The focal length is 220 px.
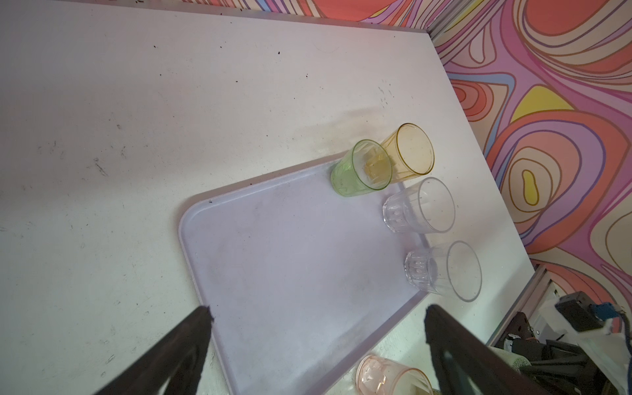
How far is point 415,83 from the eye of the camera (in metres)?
0.564

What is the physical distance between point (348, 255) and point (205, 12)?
0.435 metres

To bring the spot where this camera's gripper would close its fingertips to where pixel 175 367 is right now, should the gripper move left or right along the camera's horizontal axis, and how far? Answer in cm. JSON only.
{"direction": "left", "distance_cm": 4.7}

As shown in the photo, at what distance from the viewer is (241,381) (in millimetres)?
255

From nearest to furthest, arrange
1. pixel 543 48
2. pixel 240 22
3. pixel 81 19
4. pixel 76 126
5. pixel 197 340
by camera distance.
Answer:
pixel 197 340
pixel 76 126
pixel 81 19
pixel 240 22
pixel 543 48

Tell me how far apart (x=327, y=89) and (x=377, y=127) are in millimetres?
127

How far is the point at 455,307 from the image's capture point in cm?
43.7

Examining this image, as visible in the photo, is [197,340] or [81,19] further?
[81,19]

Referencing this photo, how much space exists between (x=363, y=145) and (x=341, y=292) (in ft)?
0.688

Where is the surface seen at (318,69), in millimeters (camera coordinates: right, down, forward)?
(1, -224, 427)

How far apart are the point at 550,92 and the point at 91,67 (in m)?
0.882

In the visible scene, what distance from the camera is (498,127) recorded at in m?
0.632

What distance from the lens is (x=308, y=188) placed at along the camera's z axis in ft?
1.158

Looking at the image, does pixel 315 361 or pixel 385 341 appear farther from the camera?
pixel 385 341

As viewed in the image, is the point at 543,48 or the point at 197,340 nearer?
the point at 197,340

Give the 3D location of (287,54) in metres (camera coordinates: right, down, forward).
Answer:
(-0.054, -0.238, 0.403)

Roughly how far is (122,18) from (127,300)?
0.336m

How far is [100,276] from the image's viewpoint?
226mm

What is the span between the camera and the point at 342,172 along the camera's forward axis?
33.2cm

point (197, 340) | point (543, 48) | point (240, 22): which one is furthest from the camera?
point (543, 48)

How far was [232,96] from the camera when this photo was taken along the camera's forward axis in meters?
0.337

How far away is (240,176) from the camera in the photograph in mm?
313

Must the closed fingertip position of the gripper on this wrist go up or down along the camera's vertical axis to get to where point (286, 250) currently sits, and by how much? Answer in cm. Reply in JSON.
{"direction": "down", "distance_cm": 2.4}

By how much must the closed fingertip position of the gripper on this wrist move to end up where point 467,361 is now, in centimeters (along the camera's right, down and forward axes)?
(4.7, -0.3, -2.6)

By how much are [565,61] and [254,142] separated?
27.89 inches

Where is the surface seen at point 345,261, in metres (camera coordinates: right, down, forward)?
(0.045, 0.101, 0.352)

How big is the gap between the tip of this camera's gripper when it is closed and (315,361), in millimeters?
257
